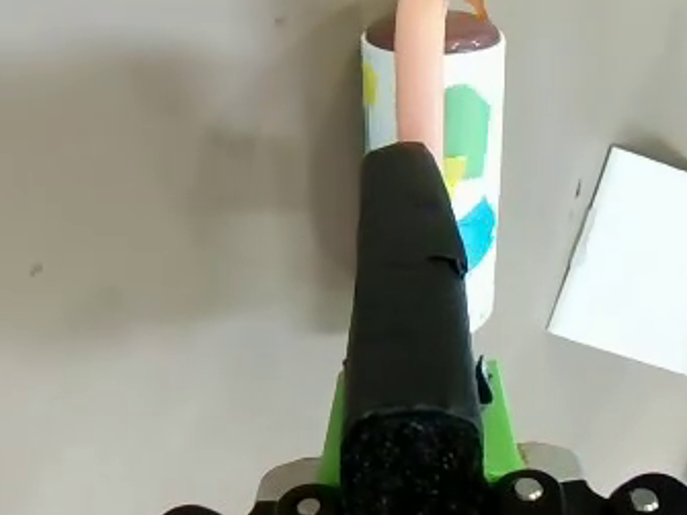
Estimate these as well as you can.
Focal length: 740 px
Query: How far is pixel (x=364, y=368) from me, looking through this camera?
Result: 119 millimeters
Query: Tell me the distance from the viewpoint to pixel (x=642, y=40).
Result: 335 millimeters
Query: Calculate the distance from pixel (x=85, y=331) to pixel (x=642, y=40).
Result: 288 millimeters
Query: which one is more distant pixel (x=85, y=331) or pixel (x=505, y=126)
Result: pixel (x=505, y=126)
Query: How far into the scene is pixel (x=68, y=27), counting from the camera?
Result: 168 millimeters
